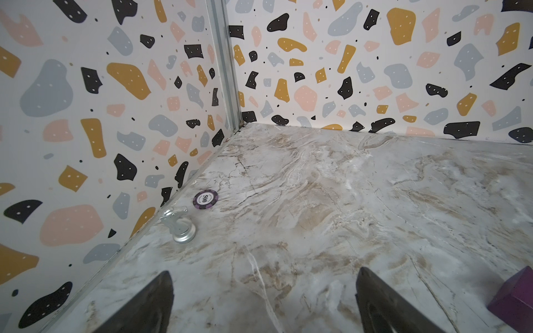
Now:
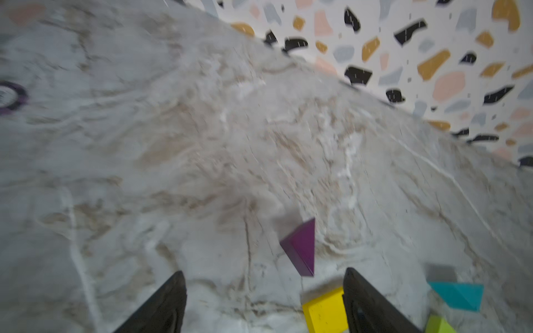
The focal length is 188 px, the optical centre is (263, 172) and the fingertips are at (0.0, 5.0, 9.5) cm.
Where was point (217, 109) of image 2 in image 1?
[341, 181]
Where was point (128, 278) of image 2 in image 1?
out of view
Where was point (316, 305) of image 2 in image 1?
out of view
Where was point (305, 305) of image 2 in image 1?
out of view
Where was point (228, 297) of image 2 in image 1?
out of view
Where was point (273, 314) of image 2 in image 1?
out of view
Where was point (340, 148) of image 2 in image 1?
[494, 194]
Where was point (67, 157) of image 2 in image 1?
[246, 231]
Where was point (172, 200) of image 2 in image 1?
[335, 260]
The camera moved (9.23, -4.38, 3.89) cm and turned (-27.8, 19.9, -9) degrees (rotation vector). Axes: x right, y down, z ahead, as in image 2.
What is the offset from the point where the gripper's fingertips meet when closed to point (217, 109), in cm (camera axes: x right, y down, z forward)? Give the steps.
Match in image 1: (341, 181)
Lens distortion: small
With the camera's turn undone = (341, 181) rotated by (27.8, -19.9, 9) degrees = (279, 94)
Disparity in x = 279 - 217 = 62 px
Pixels from centre = 279 - 263 = 16 px
Depth = (focal length × move right - pixels from centre × move ahead) / disparity = (188 × 9.23 - 16 × 3.89) / 62 = (1735.24 - 62.24) / 62 = 1673 / 62 = 27.0 cm
Right of the camera ≈ -6.7 cm
Down from the camera ≈ -8.6 cm
From the fingertips = (right, down, depth) - fingertips = (-6.7, -8.6, 27.0) - (0.0, 5.0, 9.5) = (-6.7, -13.6, 17.5) cm
Between the fingers? no
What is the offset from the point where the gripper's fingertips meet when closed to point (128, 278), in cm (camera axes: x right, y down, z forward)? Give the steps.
Match in image 1: out of view, so can't triangulate
Depth by eye ≈ 16.8 cm
Right of the camera ≈ -12.2 cm
Down from the camera ≈ 8.8 cm
From the fingertips = (right, down, depth) - fingertips = (-12.2, 8.8, 16.8) - (0.0, 5.0, 9.5) = (-12.2, 3.8, 7.3) cm
Between the fingers? no
